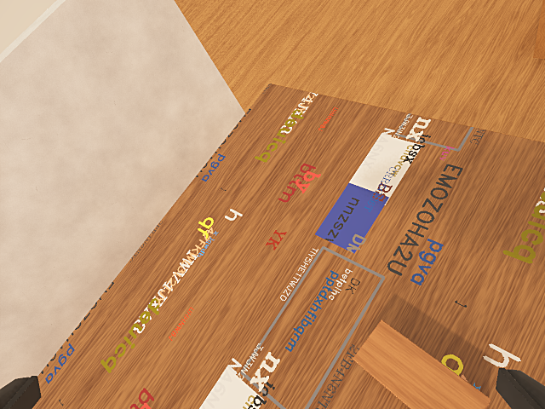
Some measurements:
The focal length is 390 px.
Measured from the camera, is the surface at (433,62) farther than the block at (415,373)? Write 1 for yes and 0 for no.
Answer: 1
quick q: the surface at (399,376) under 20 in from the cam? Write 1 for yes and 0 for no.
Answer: 1
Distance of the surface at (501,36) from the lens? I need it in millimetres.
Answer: 1558 mm
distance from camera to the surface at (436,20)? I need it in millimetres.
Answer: 1750 mm
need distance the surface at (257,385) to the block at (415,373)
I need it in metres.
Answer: 0.123 m
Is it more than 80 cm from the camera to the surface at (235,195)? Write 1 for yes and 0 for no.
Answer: 0
